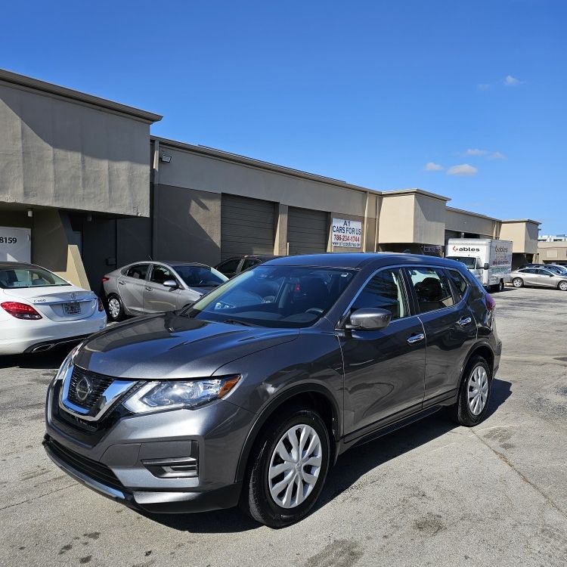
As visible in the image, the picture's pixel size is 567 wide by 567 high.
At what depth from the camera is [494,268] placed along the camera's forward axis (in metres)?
27.4

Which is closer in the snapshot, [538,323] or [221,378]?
[221,378]

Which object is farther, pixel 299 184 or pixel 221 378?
pixel 299 184

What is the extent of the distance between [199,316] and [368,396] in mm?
1442

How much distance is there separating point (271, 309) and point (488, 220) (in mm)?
40762

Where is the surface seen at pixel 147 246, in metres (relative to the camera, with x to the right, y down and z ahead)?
(-4.36, -1.17, 16.28)

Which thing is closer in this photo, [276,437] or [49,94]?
[276,437]

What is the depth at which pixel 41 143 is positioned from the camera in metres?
11.8

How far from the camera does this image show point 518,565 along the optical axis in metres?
2.78

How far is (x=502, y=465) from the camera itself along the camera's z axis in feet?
13.6

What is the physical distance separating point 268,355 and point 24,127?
10962 millimetres

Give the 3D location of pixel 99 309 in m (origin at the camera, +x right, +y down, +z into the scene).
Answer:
(-2.81, 0.40, 7.79)

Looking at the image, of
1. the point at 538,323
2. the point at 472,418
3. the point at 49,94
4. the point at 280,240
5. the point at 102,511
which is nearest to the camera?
the point at 102,511

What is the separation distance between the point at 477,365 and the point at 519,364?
395 centimetres

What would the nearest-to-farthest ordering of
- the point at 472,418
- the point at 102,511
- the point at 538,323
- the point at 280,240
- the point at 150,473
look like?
the point at 150,473
the point at 102,511
the point at 472,418
the point at 538,323
the point at 280,240

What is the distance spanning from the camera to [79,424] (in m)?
2.98

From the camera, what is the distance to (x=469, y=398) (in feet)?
16.3

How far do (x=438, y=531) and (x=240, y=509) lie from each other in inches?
48.0

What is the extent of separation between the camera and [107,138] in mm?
12906

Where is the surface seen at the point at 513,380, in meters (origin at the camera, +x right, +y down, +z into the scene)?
(3.26, 1.37, 7.21)

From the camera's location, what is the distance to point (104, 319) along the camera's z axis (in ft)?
25.3

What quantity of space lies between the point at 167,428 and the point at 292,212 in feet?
63.9

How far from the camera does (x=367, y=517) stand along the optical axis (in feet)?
10.7
